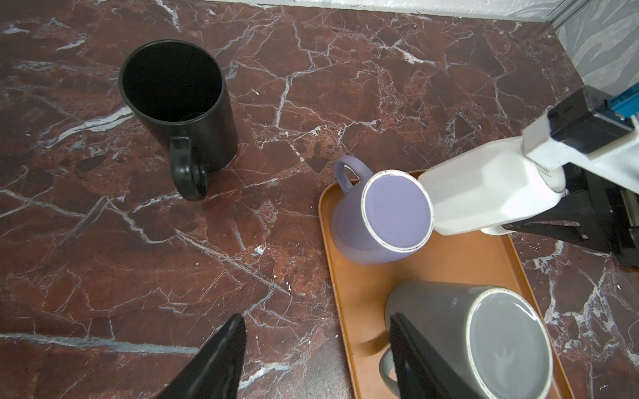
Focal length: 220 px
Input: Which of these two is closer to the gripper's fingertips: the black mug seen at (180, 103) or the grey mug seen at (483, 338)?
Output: grey mug
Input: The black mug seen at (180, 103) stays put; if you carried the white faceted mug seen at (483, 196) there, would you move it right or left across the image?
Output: left
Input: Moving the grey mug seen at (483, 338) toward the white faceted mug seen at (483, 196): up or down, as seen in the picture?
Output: up
